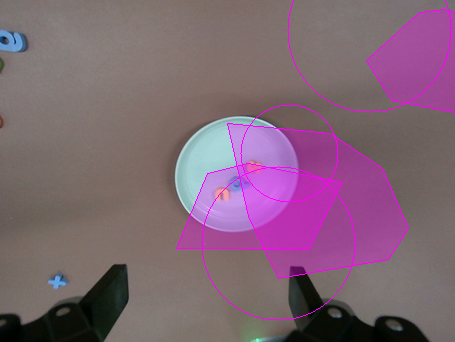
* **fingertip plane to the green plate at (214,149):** 28.8 centimetres
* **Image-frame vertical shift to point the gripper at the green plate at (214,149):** up
